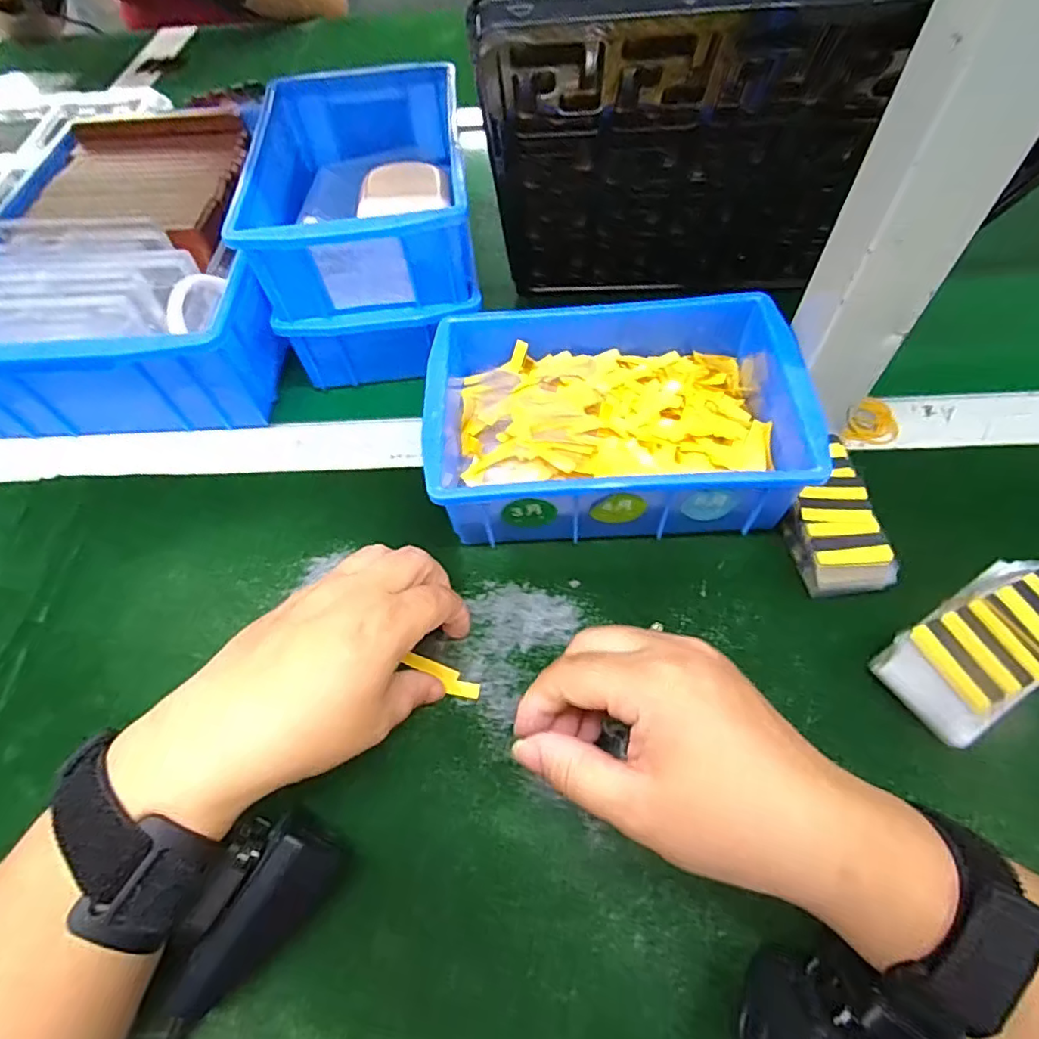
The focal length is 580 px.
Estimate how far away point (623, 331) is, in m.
0.30
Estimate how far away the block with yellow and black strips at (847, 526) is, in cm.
31.5
